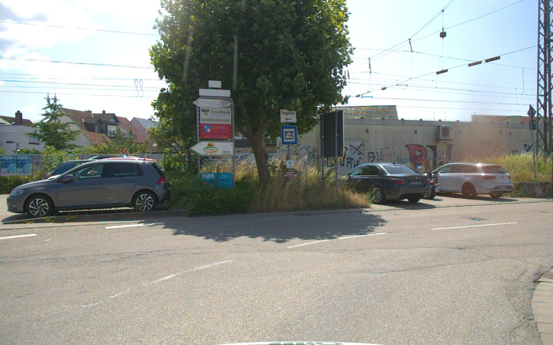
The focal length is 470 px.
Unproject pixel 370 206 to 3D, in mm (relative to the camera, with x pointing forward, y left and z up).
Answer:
(15293, -2937, -1167)

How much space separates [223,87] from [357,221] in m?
6.27

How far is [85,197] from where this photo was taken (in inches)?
485

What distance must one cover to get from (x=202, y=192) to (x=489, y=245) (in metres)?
7.81

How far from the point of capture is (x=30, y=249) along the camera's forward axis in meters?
8.47

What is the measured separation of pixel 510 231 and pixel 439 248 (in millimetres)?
2949

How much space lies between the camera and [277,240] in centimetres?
950

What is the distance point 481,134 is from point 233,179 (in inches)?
626

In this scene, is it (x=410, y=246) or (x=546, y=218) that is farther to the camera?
(x=546, y=218)

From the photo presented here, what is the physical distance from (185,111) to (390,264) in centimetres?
975

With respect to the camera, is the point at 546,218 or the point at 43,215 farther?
the point at 546,218

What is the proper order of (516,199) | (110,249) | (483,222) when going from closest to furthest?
(110,249)
(483,222)
(516,199)

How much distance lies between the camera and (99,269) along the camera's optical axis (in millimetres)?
6895

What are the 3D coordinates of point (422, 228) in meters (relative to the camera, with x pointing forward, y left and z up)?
(11.02, -3.36, -1.34)

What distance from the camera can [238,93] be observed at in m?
15.1

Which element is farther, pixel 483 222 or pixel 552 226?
pixel 483 222

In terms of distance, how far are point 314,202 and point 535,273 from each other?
8.44m

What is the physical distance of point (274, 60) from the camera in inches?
583

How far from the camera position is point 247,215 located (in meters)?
13.2

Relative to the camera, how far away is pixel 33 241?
9180 mm

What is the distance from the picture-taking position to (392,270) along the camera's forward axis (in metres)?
7.04

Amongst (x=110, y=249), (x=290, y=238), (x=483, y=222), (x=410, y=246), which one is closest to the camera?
(x=110, y=249)

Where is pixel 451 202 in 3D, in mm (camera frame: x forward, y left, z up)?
(16825, -6181, -1128)
